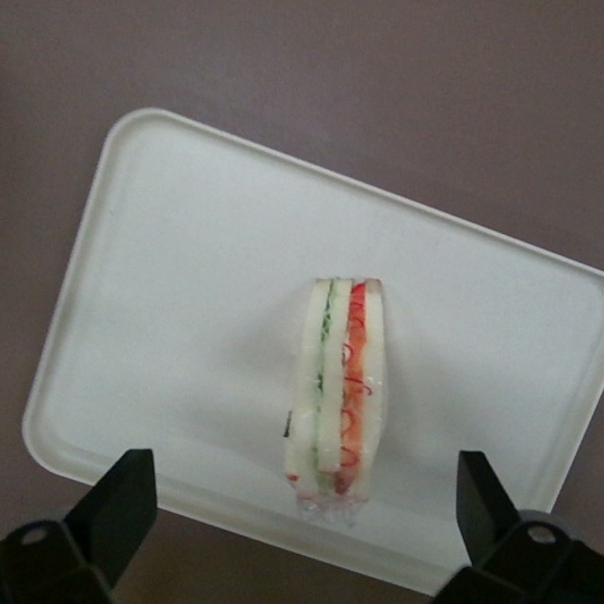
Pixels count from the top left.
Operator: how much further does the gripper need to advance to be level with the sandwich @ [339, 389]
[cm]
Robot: Looks like 14.8 cm.
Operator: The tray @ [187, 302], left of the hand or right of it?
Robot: The answer is left.
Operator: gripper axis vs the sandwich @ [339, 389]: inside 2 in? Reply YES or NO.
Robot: YES
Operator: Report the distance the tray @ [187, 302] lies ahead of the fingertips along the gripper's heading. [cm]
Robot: That'd be 20.3 cm.
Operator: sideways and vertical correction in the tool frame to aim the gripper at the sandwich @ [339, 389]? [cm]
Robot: Go 0.7 cm to the right and 3.1 cm down.
